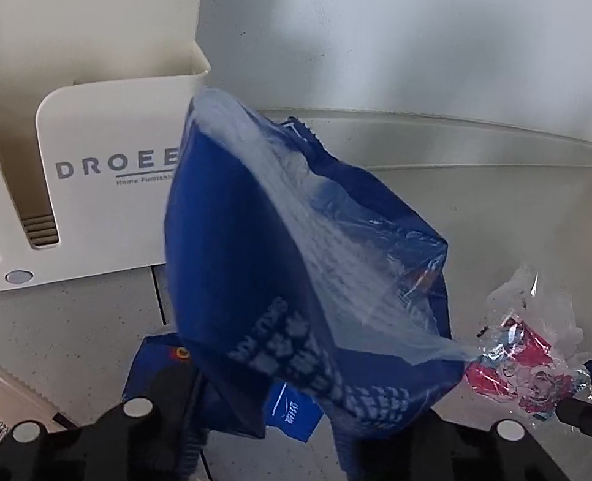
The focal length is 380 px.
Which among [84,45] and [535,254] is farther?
[535,254]

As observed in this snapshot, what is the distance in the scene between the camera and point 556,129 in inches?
17.89

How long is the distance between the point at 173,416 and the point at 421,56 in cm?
30.2

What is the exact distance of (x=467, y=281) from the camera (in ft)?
0.870

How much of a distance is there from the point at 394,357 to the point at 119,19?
0.155 metres

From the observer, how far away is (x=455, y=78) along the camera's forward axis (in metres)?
0.304

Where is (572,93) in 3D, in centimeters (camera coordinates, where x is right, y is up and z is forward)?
(39.9, 20.7, 40.3)

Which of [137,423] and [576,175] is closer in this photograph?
[137,423]

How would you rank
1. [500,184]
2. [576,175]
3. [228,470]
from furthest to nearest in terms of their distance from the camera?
[576,175] > [500,184] > [228,470]

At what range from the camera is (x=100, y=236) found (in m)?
0.156

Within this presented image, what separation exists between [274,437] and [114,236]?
12.0 centimetres

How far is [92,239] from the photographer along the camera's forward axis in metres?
0.155

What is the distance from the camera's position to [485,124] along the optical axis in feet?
1.215

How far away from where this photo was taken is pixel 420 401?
0.069 metres

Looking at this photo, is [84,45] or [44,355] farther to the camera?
[44,355]

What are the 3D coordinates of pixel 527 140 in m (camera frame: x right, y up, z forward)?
(0.309, 0.131, 0.420)

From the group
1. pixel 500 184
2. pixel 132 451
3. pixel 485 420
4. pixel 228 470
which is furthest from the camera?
pixel 500 184

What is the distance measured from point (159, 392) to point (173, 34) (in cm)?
14.1

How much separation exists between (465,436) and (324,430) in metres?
0.110

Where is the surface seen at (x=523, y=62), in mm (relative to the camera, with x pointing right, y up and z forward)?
(247, 188, 320)

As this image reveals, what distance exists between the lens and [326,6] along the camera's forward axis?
210 mm

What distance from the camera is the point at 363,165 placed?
0.324 m

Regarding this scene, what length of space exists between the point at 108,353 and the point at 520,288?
235 millimetres
